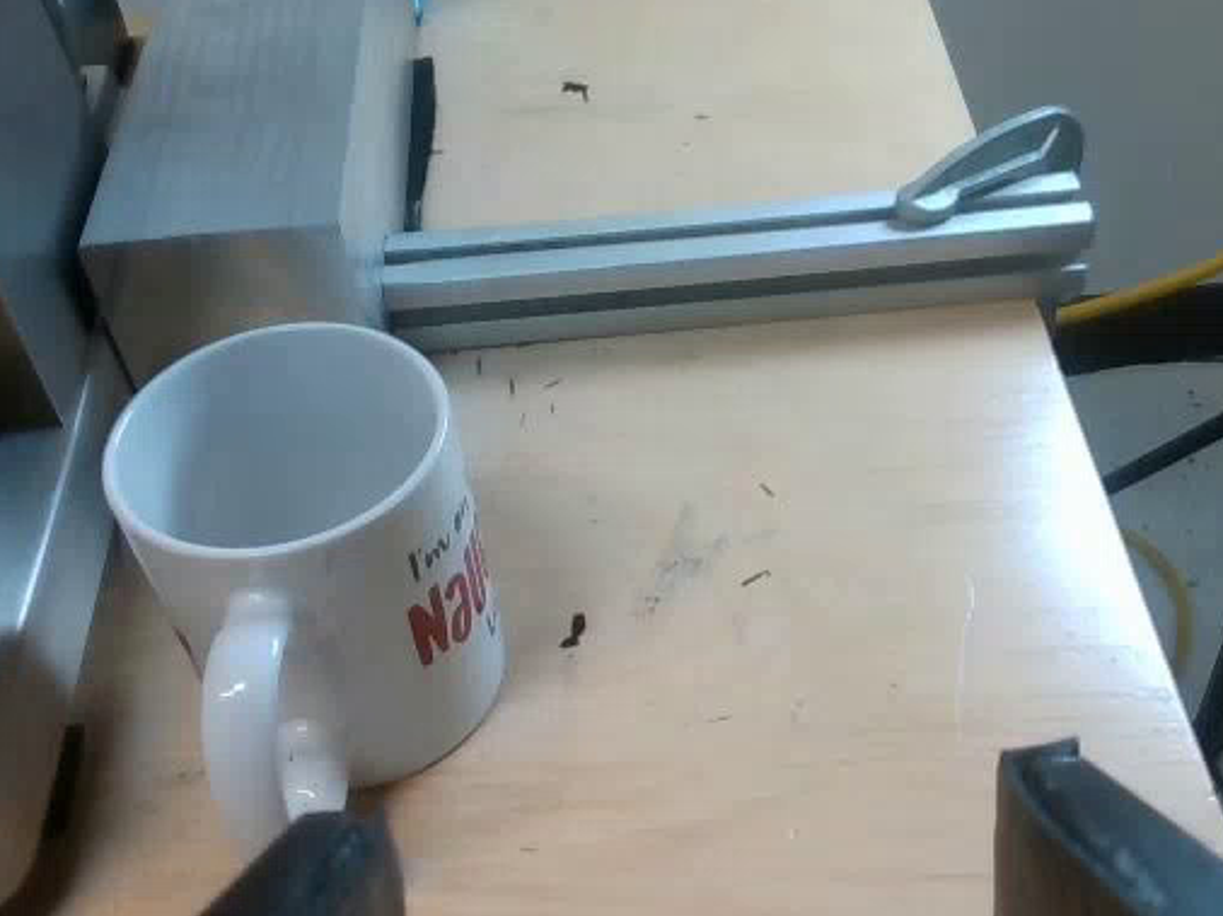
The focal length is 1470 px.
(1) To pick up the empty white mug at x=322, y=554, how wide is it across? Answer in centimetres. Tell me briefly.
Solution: The empty white mug at x=322, y=554 measures 7.6 centimetres across.
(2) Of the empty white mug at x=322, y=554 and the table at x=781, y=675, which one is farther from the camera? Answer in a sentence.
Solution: Between the table at x=781, y=675 and the empty white mug at x=322, y=554, the one lying at greater depth is the table.
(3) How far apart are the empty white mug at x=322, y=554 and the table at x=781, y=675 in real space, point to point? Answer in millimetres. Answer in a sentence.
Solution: The empty white mug at x=322, y=554 and the table at x=781, y=675 are 142 millimetres apart.
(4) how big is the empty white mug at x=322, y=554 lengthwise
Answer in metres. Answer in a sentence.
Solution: Tip to tip, the empty white mug at x=322, y=554 measures about 0.121 metres.
